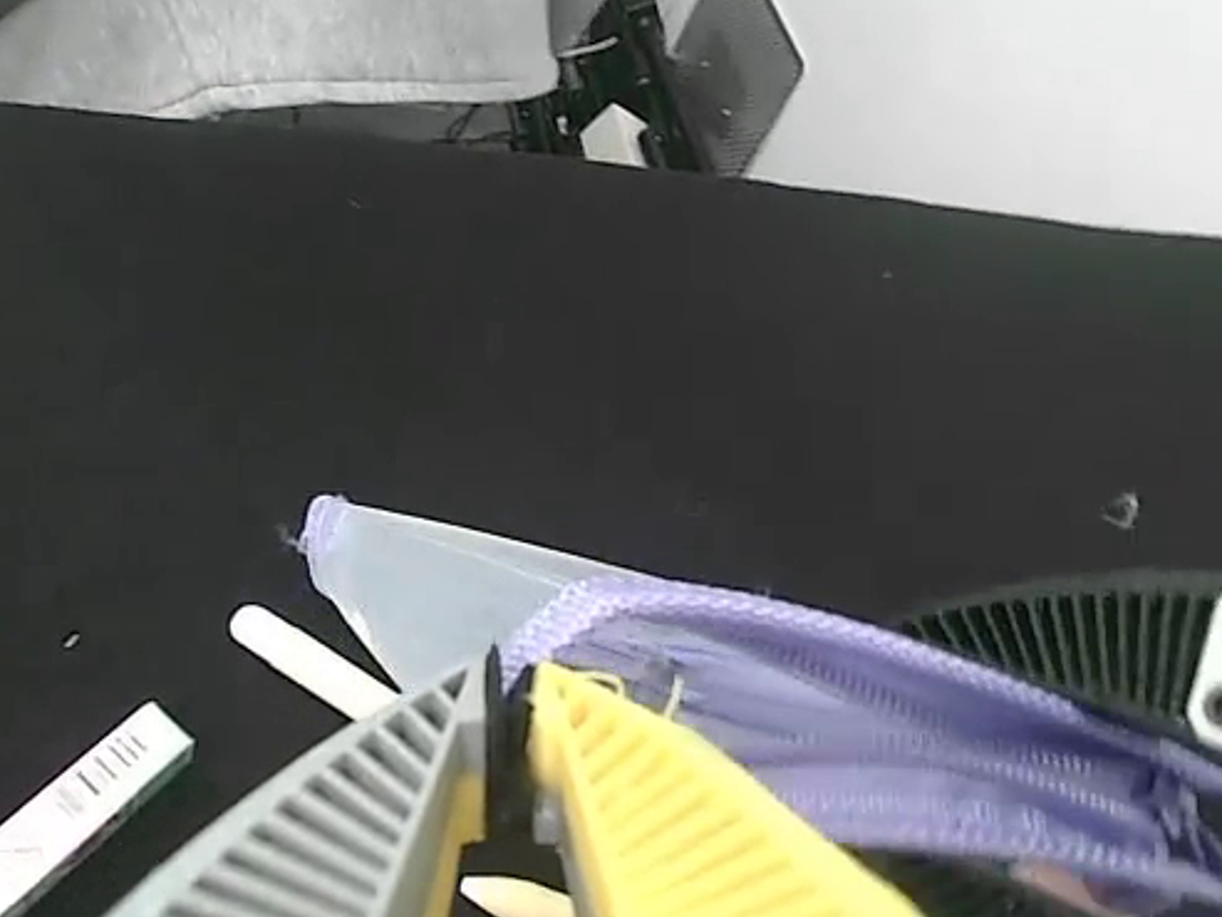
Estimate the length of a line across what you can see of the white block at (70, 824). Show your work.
Physical size ≈ 1.9 cm
Edges: (39, 790), (93, 849)
Size in the image = sqrt((93 - 39)^2 + (849 - 790)^2) = 80 px
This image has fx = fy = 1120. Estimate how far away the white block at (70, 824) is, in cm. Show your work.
Distance from the camera = focal length * physical size / size in the image = 1120 * 1.9 / 80 = 26.6 cm
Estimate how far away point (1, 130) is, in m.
0.383
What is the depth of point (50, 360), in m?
0.344
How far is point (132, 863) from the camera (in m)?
0.280
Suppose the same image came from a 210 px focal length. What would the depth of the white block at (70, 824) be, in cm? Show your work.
Distance from the camera = focal length * physical size / size in the image = 210 * 1.9 / 80 = 5.0 cm
